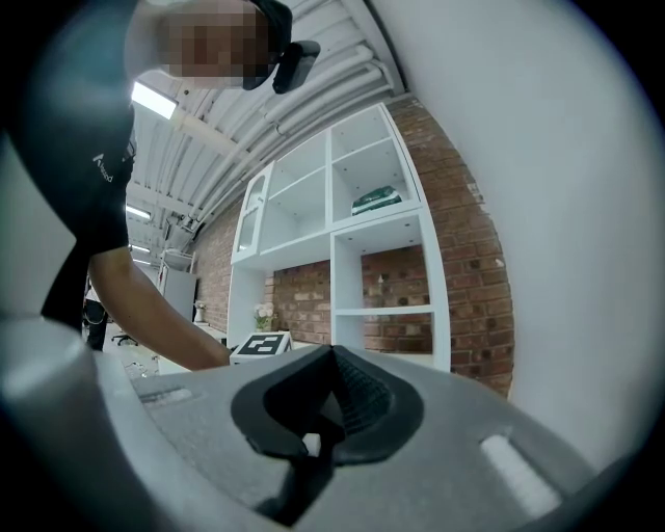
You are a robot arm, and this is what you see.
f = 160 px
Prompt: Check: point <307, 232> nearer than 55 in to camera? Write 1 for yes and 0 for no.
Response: 1

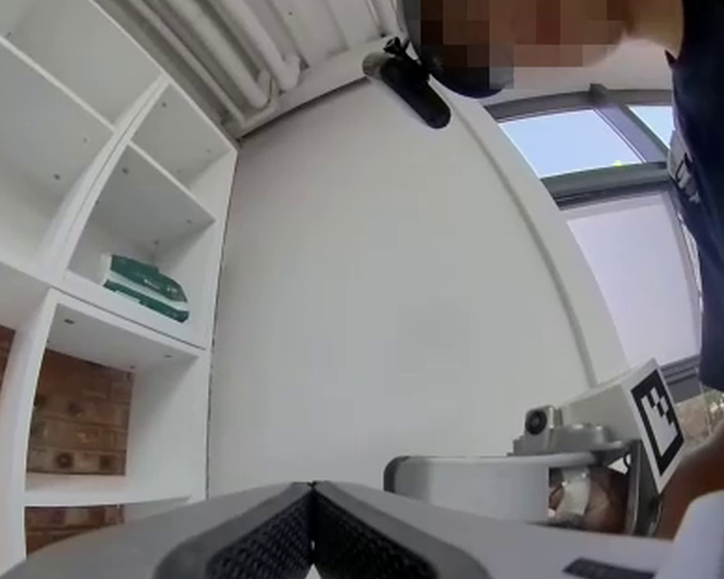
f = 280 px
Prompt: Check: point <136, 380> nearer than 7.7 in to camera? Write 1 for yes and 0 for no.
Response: 0

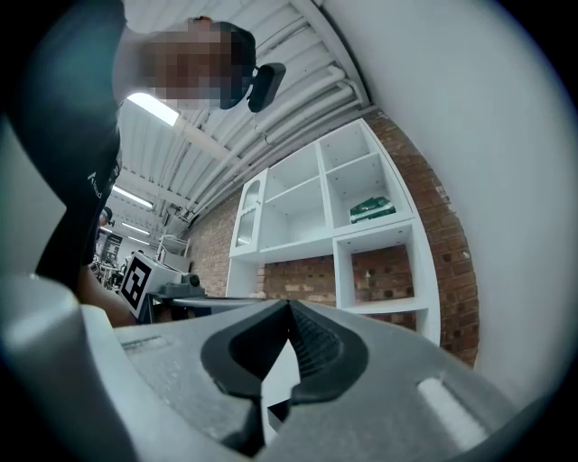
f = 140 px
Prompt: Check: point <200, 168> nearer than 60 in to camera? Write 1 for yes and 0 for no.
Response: 0

